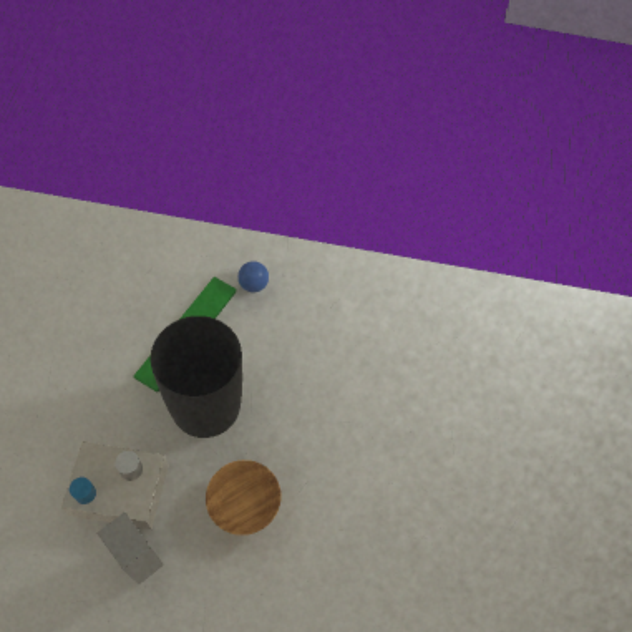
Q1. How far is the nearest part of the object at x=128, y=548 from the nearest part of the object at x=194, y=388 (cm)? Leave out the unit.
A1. 11.4

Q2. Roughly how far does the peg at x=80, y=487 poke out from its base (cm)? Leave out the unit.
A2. 2.4

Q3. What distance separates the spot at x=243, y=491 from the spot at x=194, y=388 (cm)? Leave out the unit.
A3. 13.8

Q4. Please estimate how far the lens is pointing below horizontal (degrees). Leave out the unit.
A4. 62

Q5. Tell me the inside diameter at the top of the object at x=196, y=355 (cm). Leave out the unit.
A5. 8.8

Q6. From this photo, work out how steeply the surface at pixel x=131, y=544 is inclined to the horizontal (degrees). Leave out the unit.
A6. 0

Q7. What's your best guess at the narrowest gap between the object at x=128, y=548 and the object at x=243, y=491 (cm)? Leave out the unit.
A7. 6.4

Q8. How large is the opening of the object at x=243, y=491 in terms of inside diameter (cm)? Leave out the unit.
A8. 7.8

